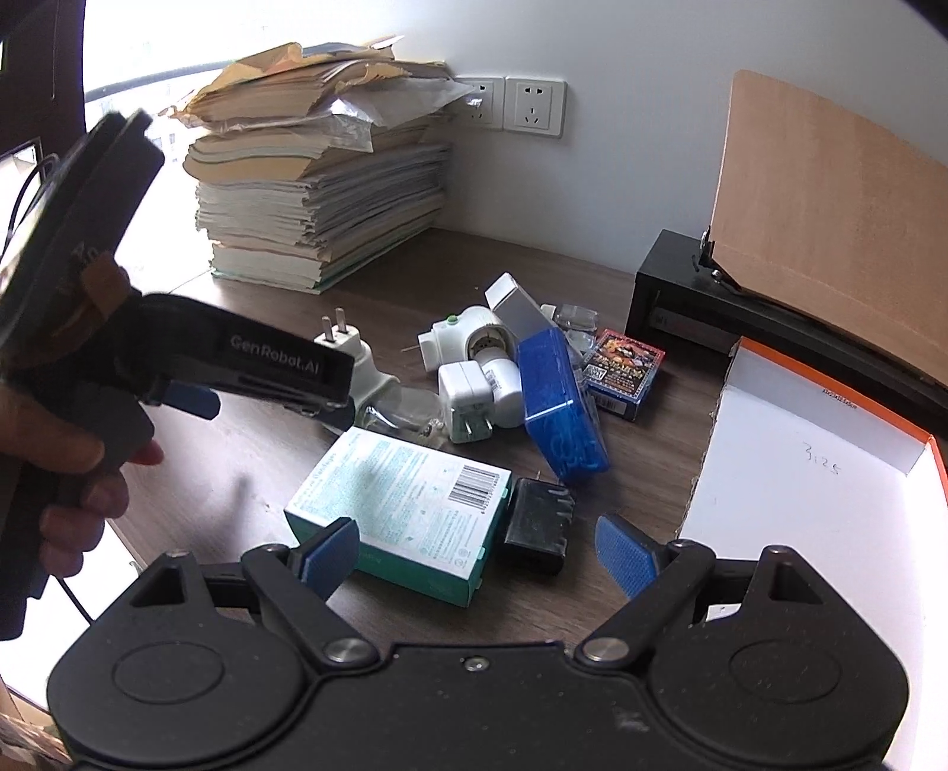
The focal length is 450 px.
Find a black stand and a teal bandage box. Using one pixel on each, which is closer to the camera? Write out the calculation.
Black stand: at (682, 297), depth: about 33.6 cm
Teal bandage box: at (409, 505), depth: about 20.9 cm
Compare the depths: 20.9 < 33.6
Closer: teal bandage box
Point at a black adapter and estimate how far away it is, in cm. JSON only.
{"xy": [537, 522], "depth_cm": 21.7}
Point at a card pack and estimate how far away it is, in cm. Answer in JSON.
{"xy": [623, 368], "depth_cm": 33.0}
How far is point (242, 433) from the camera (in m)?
0.285
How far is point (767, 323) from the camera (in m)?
0.304
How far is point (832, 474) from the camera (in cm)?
26.5
